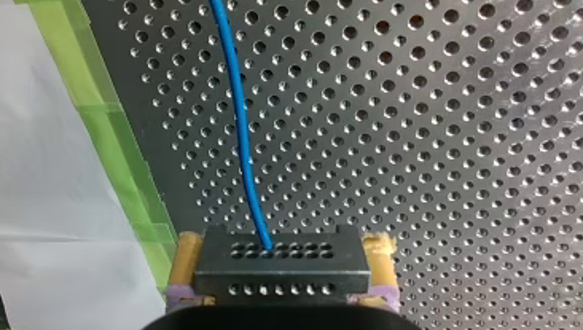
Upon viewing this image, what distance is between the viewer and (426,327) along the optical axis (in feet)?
1.558

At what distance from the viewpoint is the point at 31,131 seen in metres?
0.409

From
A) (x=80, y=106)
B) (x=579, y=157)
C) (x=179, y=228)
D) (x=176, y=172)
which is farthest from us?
(x=179, y=228)

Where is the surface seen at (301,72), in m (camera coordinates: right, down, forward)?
(0.007, -0.063, 0.330)

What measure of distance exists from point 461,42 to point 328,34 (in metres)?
0.081

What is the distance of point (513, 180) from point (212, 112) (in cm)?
22.8

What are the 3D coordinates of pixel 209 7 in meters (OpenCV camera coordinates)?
(-0.053, -0.102, 0.312)

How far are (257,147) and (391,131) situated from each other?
10.3cm

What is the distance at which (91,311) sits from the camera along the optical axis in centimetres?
56.6

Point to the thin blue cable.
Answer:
(239, 110)

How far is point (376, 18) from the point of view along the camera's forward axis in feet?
0.988

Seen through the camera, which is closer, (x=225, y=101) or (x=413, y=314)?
(x=225, y=101)

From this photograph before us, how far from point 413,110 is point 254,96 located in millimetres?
112

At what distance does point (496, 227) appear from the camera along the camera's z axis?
38.6cm

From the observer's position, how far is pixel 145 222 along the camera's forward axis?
0.447 meters

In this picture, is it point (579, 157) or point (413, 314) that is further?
point (413, 314)

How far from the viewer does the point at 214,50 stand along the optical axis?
1.082 ft

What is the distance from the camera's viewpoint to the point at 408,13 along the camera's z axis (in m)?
0.296

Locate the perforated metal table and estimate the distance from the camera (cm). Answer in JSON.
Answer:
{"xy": [454, 136], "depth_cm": 34.2}
